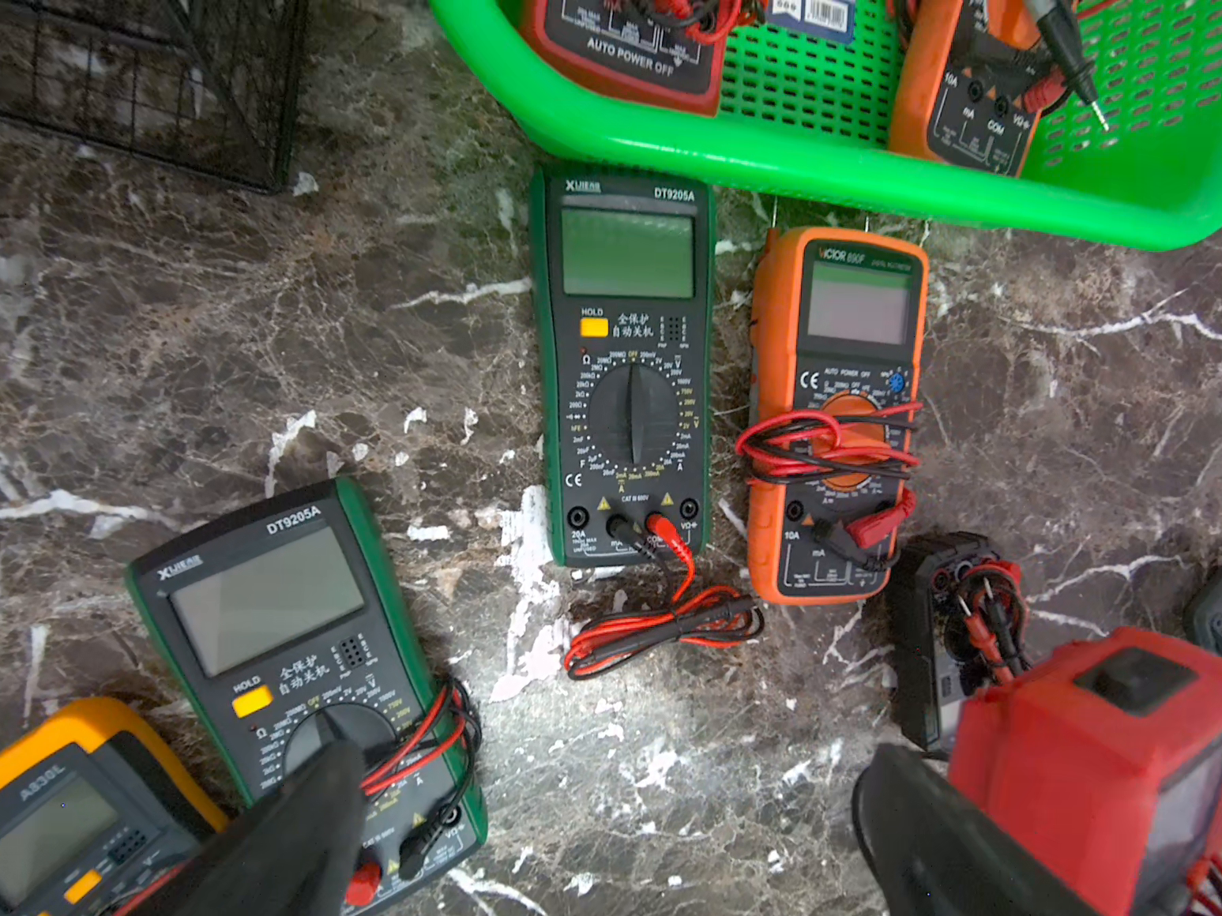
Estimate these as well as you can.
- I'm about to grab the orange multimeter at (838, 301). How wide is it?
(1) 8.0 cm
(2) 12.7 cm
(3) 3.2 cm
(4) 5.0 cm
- (1) 8.0 cm
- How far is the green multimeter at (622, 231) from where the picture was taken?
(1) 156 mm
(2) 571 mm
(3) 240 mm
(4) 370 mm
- (3) 240 mm
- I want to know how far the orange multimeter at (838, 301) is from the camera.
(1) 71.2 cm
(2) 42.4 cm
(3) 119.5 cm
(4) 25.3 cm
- (4) 25.3 cm
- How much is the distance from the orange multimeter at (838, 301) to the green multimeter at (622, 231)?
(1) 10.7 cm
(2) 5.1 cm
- (1) 10.7 cm
